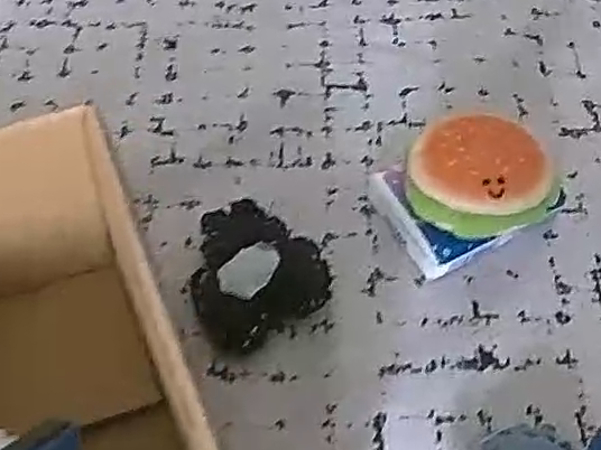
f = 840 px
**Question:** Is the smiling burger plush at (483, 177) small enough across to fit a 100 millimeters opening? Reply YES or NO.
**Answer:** YES

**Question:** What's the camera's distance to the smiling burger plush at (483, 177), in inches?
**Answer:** 12.6

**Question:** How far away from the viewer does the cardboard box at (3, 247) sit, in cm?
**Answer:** 30.5

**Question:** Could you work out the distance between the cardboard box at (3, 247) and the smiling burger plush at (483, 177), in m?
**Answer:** 0.188

